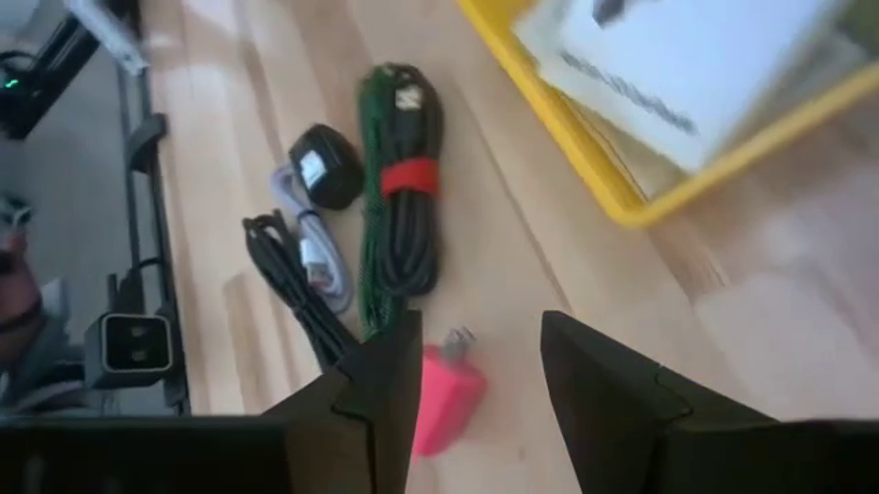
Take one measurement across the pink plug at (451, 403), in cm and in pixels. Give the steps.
Real span ≈ 5.6 cm
Endpoints: (447, 447), (460, 328)
Apparent span = √((460 − 447)² + (447 − 328)²) = 120 px
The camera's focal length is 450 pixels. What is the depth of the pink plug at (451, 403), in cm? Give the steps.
Distance = focal length × real span / apparent span = 450 × 5.6 / 120 = 21.0 cm
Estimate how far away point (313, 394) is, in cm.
6.5
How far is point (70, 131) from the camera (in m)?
2.52
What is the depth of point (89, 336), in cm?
30.3
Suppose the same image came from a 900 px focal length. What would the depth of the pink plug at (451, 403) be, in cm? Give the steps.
Distance = focal length × real span / apparent span = 900 × 5.6 / 120 = 42.0 cm
